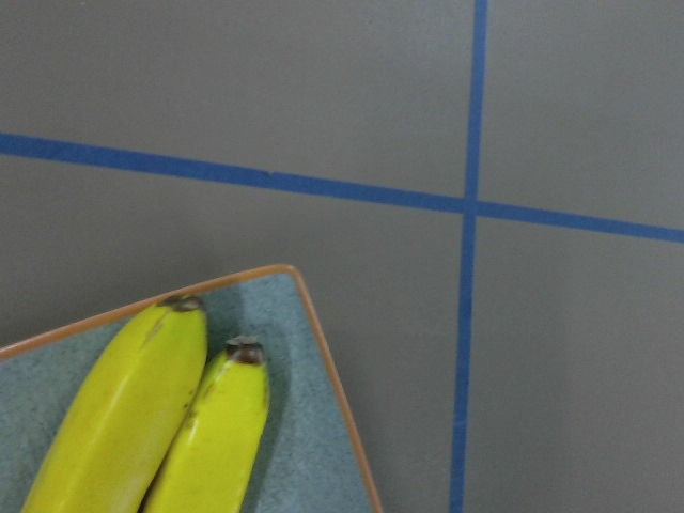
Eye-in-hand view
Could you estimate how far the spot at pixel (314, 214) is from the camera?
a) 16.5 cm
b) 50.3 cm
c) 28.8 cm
c
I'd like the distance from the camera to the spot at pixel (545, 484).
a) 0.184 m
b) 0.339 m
b
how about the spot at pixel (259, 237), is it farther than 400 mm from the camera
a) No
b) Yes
a
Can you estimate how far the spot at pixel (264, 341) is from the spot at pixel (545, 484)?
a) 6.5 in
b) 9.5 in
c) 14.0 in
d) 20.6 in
b
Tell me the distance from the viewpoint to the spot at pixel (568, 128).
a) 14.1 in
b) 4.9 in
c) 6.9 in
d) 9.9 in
a
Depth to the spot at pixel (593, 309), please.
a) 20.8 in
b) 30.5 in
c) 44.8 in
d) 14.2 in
d
